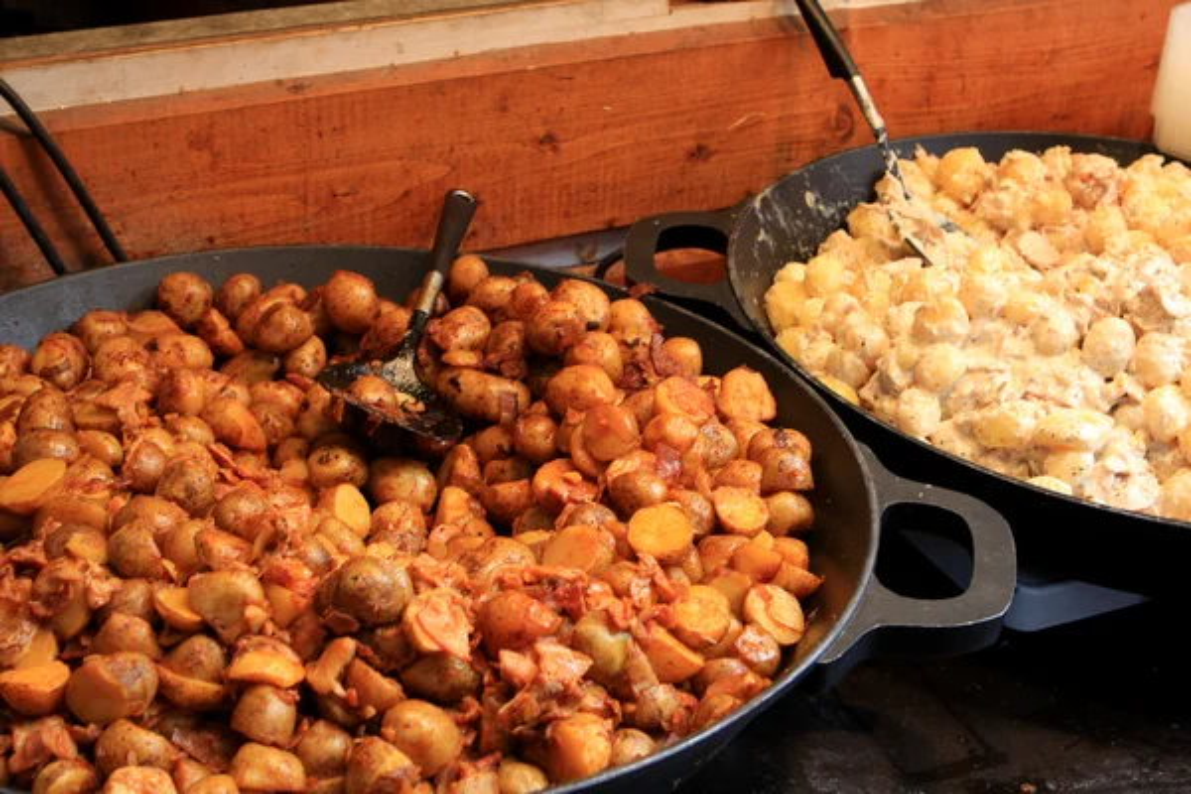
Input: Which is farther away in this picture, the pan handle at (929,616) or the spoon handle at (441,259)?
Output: the spoon handle
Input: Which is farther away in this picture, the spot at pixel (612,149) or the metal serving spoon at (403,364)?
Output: the spot at pixel (612,149)
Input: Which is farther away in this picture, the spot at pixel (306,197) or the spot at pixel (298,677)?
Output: the spot at pixel (306,197)
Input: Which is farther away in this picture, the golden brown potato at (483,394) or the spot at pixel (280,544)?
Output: the golden brown potato at (483,394)
